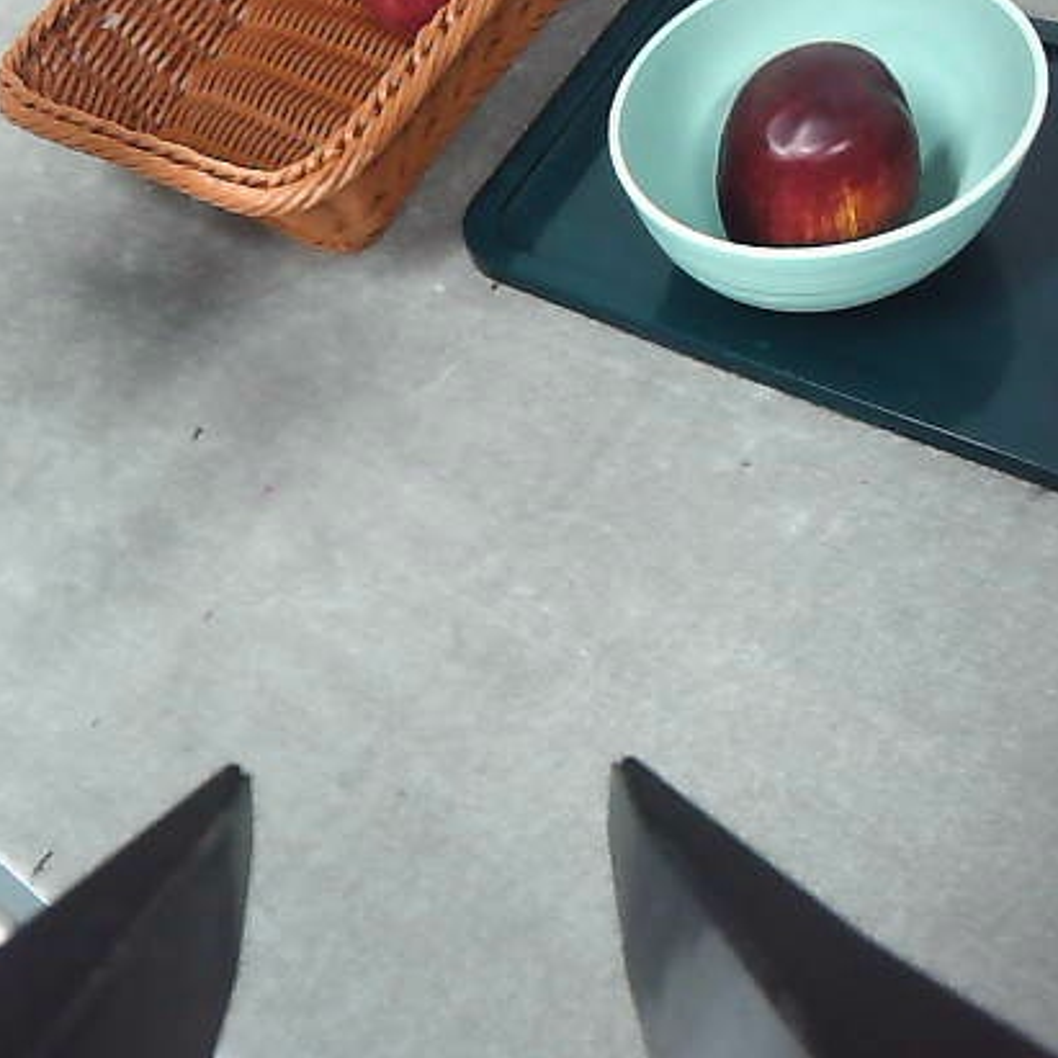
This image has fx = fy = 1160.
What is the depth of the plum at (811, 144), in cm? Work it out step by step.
Actual size ≈ 5.4 cm
Endpoints: (722, 144), (917, 144)
Apparent size = 917 − 722 = 195 px
Distance from the camera = focal length × actual size / apparent size = 1160 × 5.4 / 195 = 32.1 cm
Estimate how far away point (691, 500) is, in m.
0.35
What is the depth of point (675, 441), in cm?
36.6
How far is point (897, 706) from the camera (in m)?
0.31
